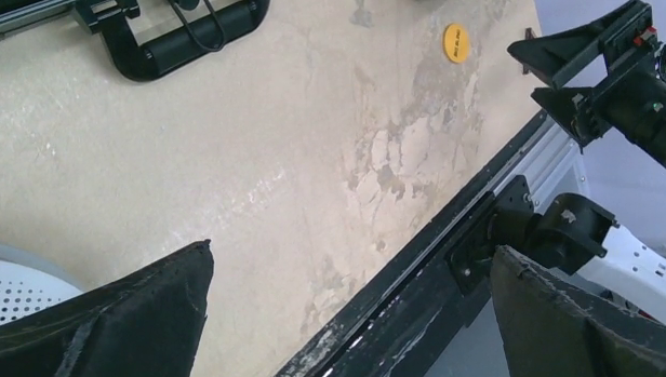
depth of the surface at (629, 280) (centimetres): 48.1
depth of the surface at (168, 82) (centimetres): 36.0
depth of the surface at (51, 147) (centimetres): 31.8
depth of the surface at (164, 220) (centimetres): 36.6
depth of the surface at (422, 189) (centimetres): 54.4
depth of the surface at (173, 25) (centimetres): 35.4
